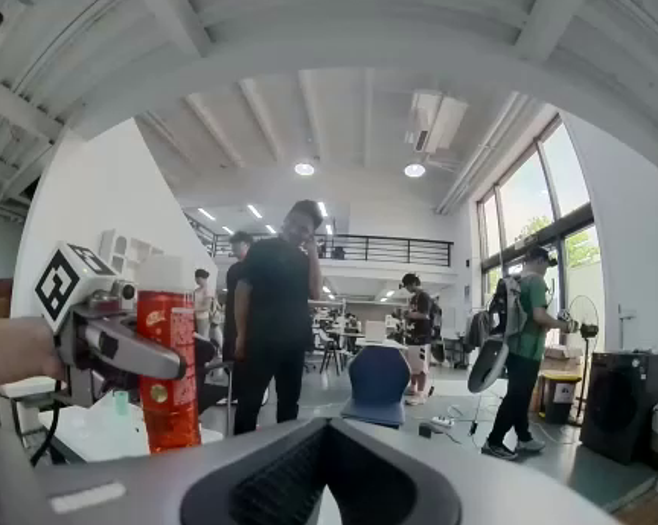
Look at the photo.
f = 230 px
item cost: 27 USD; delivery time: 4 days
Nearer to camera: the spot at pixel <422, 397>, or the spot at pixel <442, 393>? The nearer one is the spot at pixel <422, 397>.
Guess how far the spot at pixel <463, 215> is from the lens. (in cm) That's 584 cm.
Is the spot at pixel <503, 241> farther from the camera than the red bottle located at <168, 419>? yes
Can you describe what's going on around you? I'm in a bright, white-walled workspace with tall windows on the right and a railed upper level at the back. Several people are standing around, and on the left a gripper is holding a red container with a pale top. There is also a blue chair in the middle and a standing fan near the windows.
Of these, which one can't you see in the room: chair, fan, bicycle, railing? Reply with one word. Bicycle
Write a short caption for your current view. People stand in an airy white workspace while a gripper holds up a red container.
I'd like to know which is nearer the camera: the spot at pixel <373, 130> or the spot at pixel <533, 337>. The nearer one is the spot at pixel <533, 337>.
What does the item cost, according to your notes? The item costs 27 USD.
